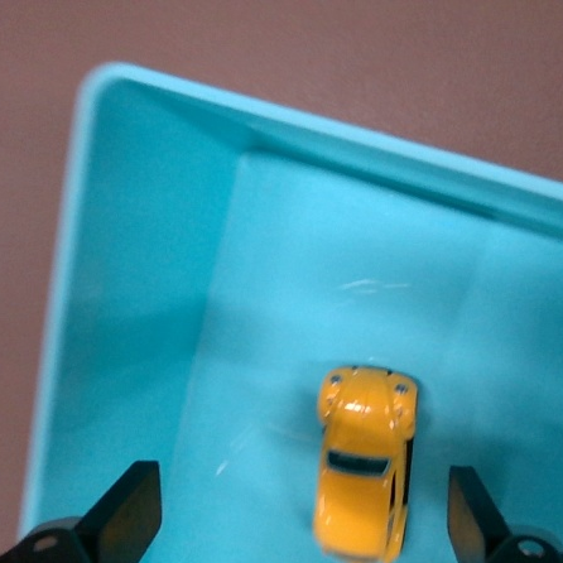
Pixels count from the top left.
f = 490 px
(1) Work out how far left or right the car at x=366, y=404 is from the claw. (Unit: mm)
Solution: 25 mm right
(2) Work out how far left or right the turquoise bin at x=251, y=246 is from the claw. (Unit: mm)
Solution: 33 mm left
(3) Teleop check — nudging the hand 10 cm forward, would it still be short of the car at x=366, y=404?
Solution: No
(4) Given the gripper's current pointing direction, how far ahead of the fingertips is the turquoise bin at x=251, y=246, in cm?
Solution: 10 cm
